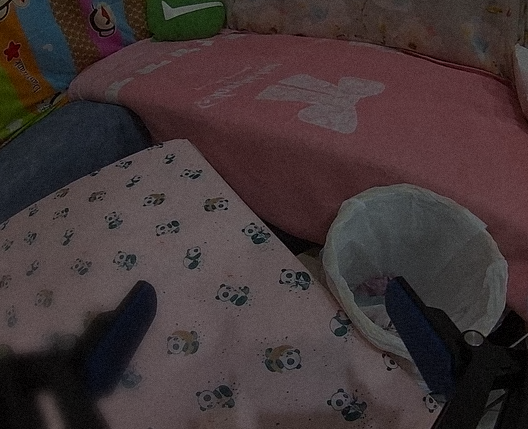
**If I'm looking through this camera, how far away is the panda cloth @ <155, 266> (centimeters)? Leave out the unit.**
32.3

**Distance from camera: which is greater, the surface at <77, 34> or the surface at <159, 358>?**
surface at <77, 34>

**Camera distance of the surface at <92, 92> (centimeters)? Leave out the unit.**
73.8

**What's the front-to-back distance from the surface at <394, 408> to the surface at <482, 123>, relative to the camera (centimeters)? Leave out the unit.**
24.5

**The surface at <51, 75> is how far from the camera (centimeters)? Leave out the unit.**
69.3

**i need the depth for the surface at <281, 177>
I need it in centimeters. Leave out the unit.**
50.2

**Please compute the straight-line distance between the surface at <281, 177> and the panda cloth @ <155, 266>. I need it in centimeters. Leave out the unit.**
27.4

